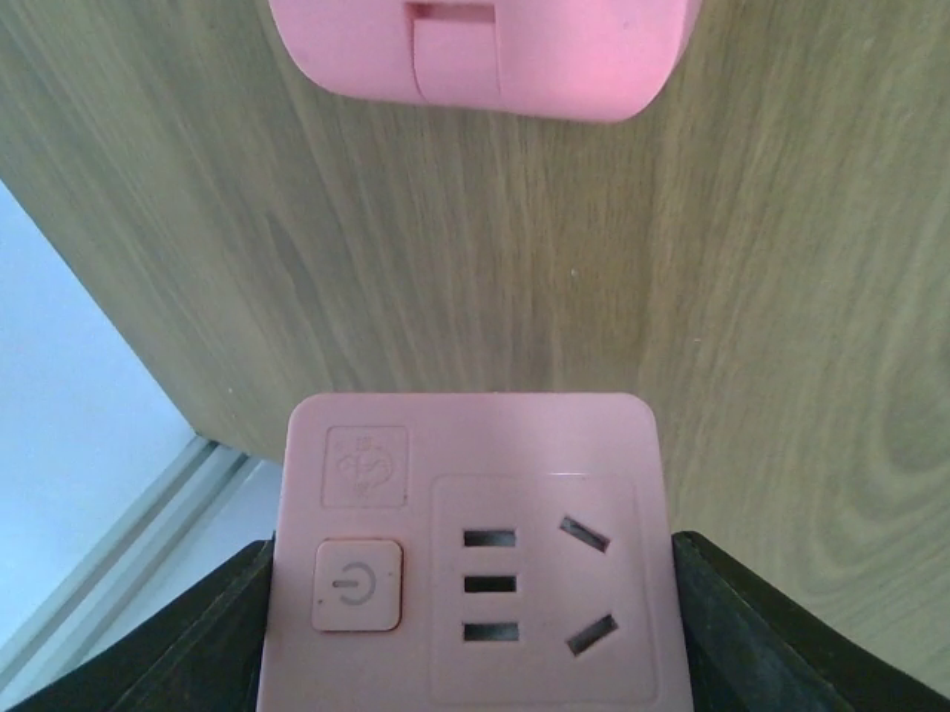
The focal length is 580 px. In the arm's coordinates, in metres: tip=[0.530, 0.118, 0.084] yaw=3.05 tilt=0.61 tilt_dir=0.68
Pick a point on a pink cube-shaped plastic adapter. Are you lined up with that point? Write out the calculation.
Pink cube-shaped plastic adapter: pixel (585, 60)
Going straight down, the gripper lands at: (600, 320)
Error right in the image ≈ -0.006 m
Error up in the image ≈ 0.063 m
Image right, in the arm's axes = (cos(yaw), sin(yaw)) = (cos(3.05), sin(3.05)) = (-0.996, 0.091)
Image up, in the arm's axes = (-sin(yaw), cos(yaw)) = (-0.091, -0.996)
Move = error right × image right + error up × image up = -0.006 × (-0.996, 0.091) + 0.063 × (-0.091, -0.996) = (0.000, -0.063) m
New position = tip + move = (0.530, 0.118) + (0.000, -0.063) = (0.530, 0.055) m
Length of the move = √(0.000² + (-0.063)²) = 0.063 m
Lined up (within 0.02 m)? 0.063 ≥ 0.02, so no
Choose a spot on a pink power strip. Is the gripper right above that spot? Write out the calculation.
Pink power strip: pixel (472, 556)
Going straight down, the gripper lands at: (600, 320)
Error right in the image ≈ 0.000 m
Error up in the image ≈ 0.012 m (measured in the arm's xy plane; from this camera angle, the point appears below the landing spot)
Image right, in the arm's axes = (cos(yaw), sin(yaw)) = (cos(3.05), sin(3.05)) = (-0.996, 0.091)
Image up, in the arm's axes = (-sin(yaw), cos(yaw)) = (-0.091, -0.996)
Move = error right × image right + error up × image up = 0.000 × (-0.996, 0.091) + 0.012 × (-0.091, -0.996) = (-0.001, -0.012) m
New position = tip + move = (0.530, 0.118) + (-0.001, -0.012) = (0.529, 0.106) m
Length of the move = √((-0.001)² + (-0.012)²) = 0.012 m
Lined up (within 0.02 m)? 0.012 < 0.02, so yes
